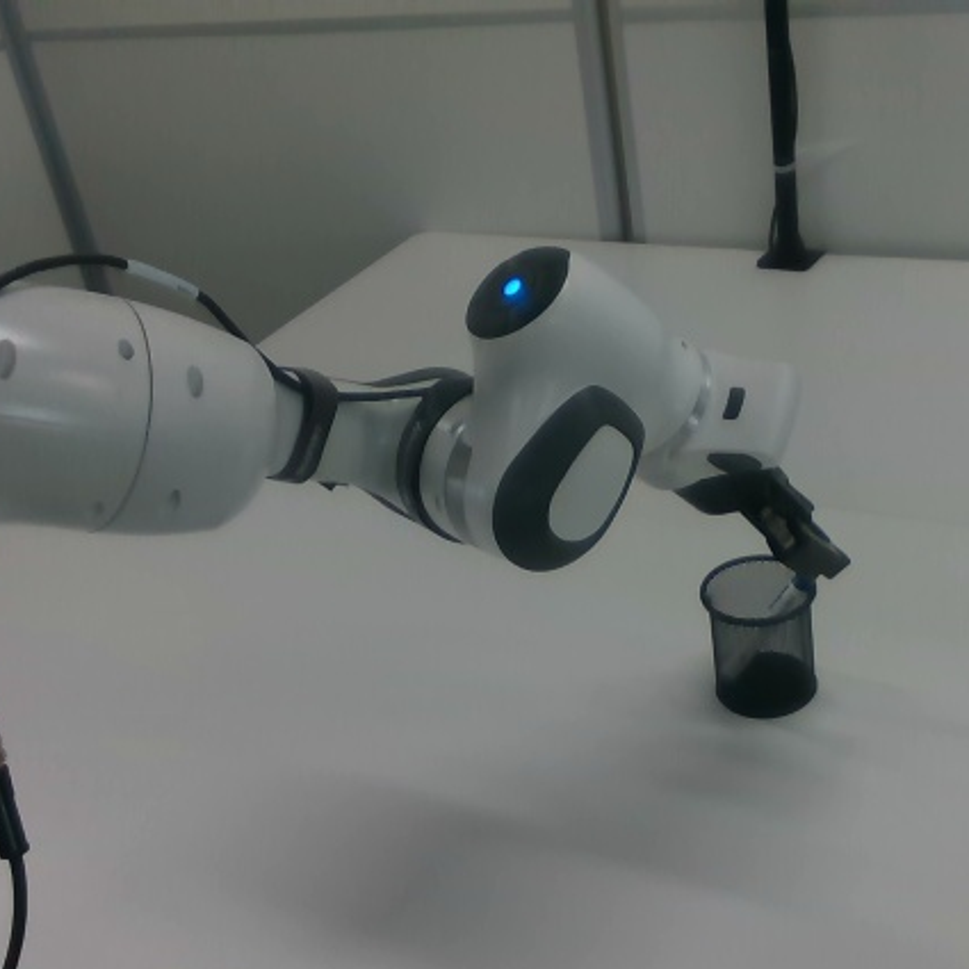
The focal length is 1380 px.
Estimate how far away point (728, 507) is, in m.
0.913
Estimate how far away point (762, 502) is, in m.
0.917
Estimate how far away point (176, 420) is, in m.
0.612
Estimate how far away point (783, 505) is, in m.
0.928
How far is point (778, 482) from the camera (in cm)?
94.0
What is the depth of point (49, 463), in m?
0.591
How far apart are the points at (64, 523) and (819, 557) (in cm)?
51.1
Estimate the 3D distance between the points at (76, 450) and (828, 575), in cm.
55.9
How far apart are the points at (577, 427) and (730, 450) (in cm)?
10.8
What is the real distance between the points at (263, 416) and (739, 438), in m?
0.302
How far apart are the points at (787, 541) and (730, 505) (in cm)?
4.5
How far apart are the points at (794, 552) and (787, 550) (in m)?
0.007
